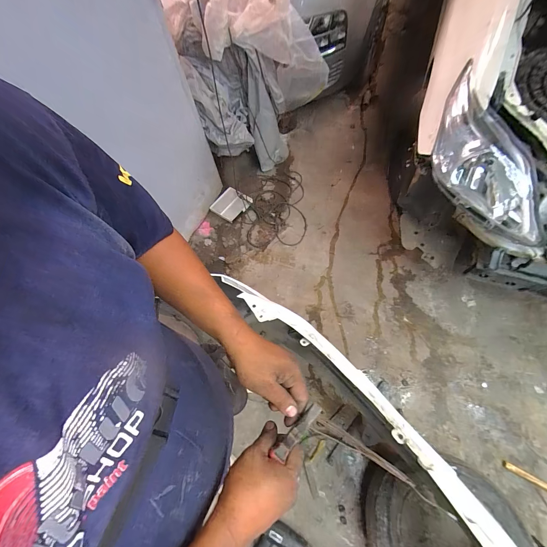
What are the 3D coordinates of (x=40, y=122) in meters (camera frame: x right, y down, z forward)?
(-0.178, -0.116, 0.211)

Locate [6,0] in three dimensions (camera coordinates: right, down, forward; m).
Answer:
(-1.039, -1.059, 1.070)

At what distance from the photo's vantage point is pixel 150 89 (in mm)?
1311

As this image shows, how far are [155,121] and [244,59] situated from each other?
54.4 cm

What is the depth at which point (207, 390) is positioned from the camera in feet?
1.36

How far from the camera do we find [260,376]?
0.36 meters

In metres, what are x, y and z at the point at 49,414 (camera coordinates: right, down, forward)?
(-0.142, 0.090, 0.176)

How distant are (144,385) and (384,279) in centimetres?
148.2

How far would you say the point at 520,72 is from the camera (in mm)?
948

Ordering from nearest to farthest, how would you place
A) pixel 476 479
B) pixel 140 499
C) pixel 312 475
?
1. pixel 140 499
2. pixel 476 479
3. pixel 312 475

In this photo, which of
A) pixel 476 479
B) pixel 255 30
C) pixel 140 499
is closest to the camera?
pixel 140 499

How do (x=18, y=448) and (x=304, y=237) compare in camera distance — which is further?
(x=304, y=237)

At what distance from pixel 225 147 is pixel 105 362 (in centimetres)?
151.9

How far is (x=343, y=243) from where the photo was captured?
162.3cm

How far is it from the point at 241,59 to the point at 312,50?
0.62m

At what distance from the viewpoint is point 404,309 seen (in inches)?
57.30

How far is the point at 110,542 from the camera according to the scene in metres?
0.24

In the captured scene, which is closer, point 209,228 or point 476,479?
point 476,479

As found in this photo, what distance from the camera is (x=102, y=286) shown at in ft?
0.74

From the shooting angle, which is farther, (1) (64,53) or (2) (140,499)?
(1) (64,53)

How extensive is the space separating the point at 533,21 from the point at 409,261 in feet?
3.74

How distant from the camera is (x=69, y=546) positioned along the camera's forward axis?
19.6 cm

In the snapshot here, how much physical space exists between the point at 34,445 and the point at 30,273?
0.11 m
